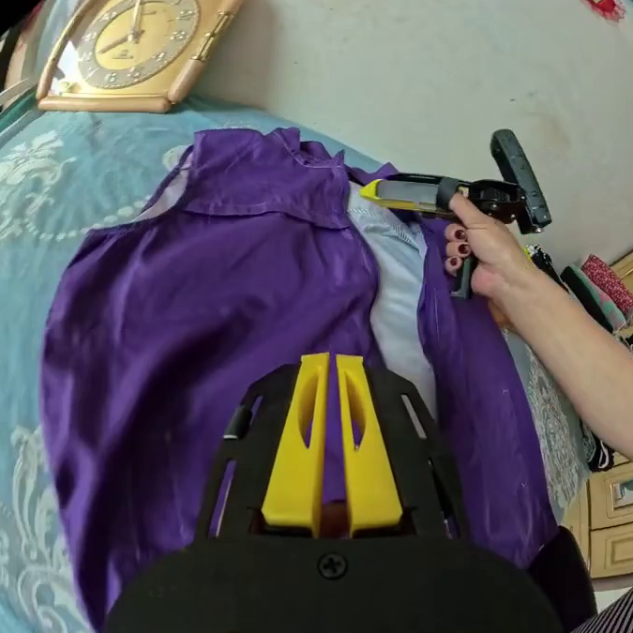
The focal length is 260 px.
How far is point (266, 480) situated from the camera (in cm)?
6.4

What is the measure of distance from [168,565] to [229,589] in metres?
0.02

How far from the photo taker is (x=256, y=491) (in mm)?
60

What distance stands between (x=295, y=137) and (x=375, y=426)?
21.25 inches

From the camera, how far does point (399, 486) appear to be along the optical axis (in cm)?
6.0

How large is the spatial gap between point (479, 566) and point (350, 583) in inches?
1.16

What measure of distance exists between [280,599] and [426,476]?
51mm

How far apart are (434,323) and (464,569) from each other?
0.31m

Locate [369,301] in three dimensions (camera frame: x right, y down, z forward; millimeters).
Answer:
(64, -19, 315)

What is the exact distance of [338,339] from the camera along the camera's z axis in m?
0.27

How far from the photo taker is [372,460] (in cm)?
6.9

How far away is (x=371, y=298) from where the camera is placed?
320 mm

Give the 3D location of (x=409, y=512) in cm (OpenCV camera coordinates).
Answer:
(2.4, 5.1, 5.4)

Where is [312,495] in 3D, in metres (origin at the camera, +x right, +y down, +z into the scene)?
(-0.002, 0.047, 0.059)

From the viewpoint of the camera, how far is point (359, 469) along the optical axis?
0.07m

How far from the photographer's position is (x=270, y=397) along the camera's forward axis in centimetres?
9.5

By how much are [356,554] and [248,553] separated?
0.02m

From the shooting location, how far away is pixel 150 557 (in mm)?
111
